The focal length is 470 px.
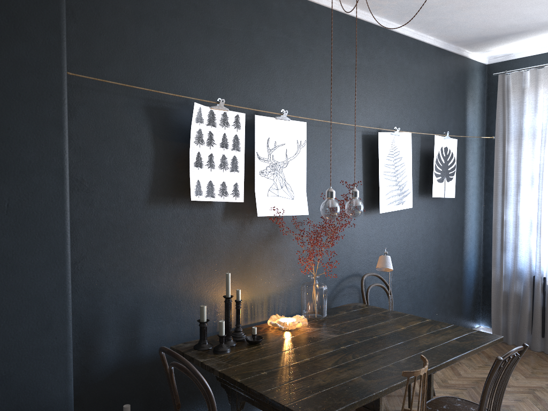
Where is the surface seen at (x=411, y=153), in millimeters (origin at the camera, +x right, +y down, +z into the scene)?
(1249, -542, 4302)

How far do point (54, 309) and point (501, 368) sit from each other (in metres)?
2.11

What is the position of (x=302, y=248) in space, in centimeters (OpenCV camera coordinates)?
(21, 25, 346)

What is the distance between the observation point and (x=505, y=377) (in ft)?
7.94

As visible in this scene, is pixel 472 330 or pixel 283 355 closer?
pixel 283 355

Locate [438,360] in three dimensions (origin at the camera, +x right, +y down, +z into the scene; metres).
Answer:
(0.84, 0.75, 2.42)

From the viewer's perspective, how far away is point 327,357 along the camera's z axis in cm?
247

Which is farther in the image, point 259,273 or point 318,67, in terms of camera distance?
point 318,67

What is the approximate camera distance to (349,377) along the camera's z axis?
87.1 inches

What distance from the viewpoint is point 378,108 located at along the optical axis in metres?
3.96

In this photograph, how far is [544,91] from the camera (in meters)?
4.54

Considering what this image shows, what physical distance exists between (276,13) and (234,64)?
531 millimetres

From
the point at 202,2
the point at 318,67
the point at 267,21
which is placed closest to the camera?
the point at 202,2

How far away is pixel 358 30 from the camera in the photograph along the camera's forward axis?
3.76 meters

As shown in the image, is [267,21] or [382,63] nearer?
[267,21]

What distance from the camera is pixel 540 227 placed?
4.61 meters

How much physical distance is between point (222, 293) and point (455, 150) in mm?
2831

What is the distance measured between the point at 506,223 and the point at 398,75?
2006 millimetres

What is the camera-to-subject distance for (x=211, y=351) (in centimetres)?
255

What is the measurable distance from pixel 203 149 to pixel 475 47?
3348 mm

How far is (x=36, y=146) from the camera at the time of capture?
2.00 metres

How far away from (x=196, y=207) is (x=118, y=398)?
1.15m

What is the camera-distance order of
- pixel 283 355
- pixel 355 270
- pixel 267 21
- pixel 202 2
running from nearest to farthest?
pixel 283 355 < pixel 202 2 < pixel 267 21 < pixel 355 270
